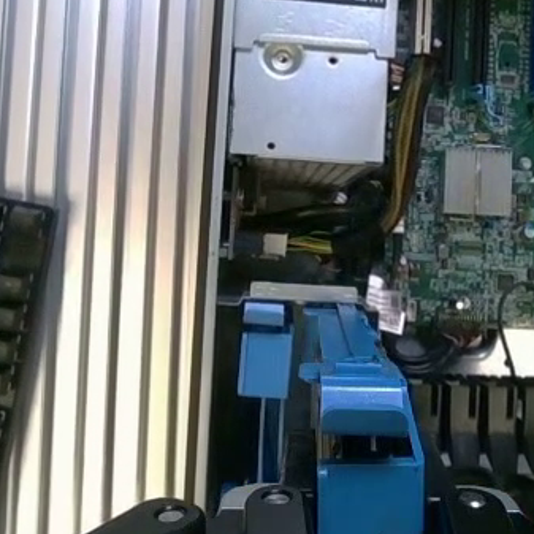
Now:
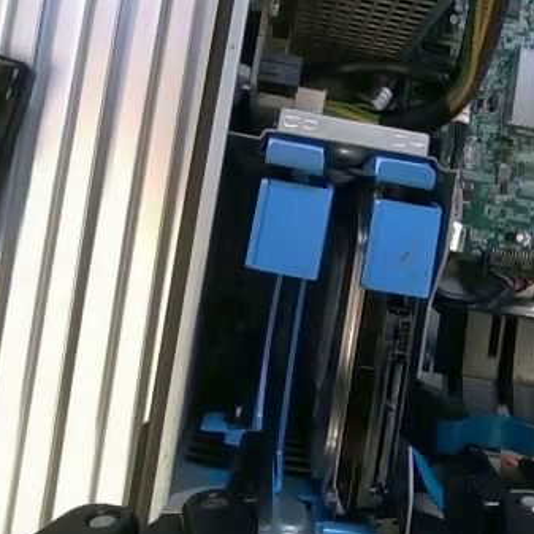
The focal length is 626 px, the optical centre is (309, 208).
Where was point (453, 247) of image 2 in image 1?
[408, 320]
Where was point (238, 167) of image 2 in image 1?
[226, 324]
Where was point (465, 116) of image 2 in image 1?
[399, 228]
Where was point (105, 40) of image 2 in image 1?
[110, 175]
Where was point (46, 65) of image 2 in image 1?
[65, 202]
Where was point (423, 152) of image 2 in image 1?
[355, 298]
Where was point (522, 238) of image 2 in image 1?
[462, 304]
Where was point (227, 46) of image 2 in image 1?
[209, 254]
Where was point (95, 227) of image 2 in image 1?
[119, 327]
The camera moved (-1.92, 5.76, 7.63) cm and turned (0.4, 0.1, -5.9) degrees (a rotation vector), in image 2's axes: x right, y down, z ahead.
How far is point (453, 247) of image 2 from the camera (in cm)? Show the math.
Match in image 1: (408, 320)
Lens distortion: small
Without the rotation = (408, 320) rotated by (-0.4, -0.1, 5.9) degrees = (395, 334)
Shift in y = 334 - 247 = 87 px
Pixels from centre = 334 - 208 = 126 px
Depth = (focal length * move down - pixels from centre * move ahead) / shift = (626 * 5.76 - 126 * 7.63) / 87 = (3605.76 - 961.38) / 87 = 2644.38 / 87 = 30.4 cm
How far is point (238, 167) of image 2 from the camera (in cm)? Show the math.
Match in image 1: (226, 324)
Lens distortion: small
Without the rotation = (226, 324) rotated by (-0.4, -0.1, 5.9) degrees = (213, 319)
Shift in y = 319 - 167 = 152 px
Pixels from centre = 319 - 208 = 111 px
Depth = (focal length * move down - pixels from centre * move ahead) / shift = (626 * 5.76 - 111 * 7.63) / 152 = (3605.76 - 846.93) / 152 = 2758.83 / 152 = 18.2 cm
